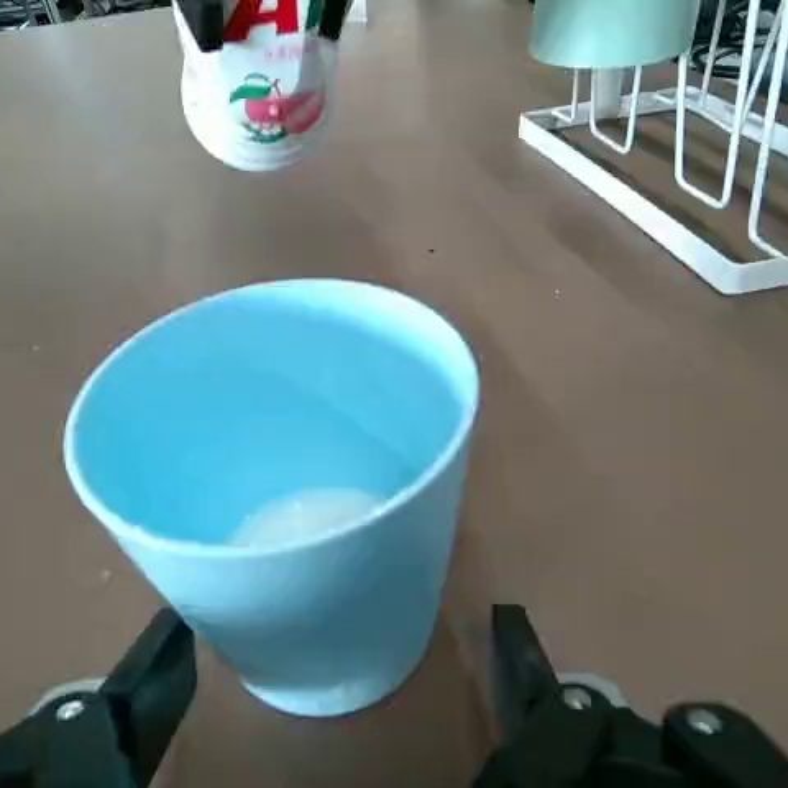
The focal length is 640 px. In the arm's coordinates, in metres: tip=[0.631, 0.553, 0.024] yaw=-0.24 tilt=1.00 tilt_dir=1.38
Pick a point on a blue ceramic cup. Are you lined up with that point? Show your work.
Blue ceramic cup: pixel (274, 491)
Spot straight below the gripper: (355, 652)
Gap right in the image ≈ -0.020 m
Gap up in the image ≈ 0.031 m
Image right, in the arm's axes = (cos(yaw), sin(yaw)) = (cos(-0.24), sin(-0.24)) = (0.971, -0.238)
Image up, in the arm's axes = (-sin(yaw), cos(yaw)) = (0.238, 0.971)
Move = gap right × image right + gap up × image up = -0.020 × (0.971, -0.238) + 0.031 × (0.238, 0.971) = (-0.012, 0.035) m
New position = tip + move = (0.631, 0.553) + (-0.012, 0.035) = (0.619, 0.588) m
Length of the move = √((-0.012)² + 0.035²) = 0.037 m
Lined up (within 0.02 m)? 0.037 ≥ 0.02, so no
